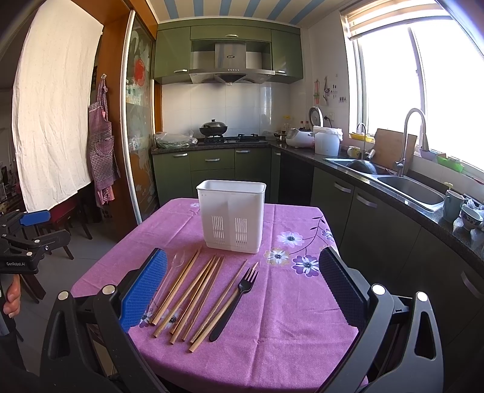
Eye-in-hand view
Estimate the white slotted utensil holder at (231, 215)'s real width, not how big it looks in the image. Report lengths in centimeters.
13.8cm
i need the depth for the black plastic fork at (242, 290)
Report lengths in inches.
12.5in
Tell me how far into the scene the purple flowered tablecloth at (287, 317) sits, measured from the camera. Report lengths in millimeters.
262mm
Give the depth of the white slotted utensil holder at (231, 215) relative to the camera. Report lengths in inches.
15.5in
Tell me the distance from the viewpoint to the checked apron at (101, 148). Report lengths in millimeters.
1077mm
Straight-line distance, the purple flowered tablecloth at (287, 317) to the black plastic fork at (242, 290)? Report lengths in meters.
0.099m
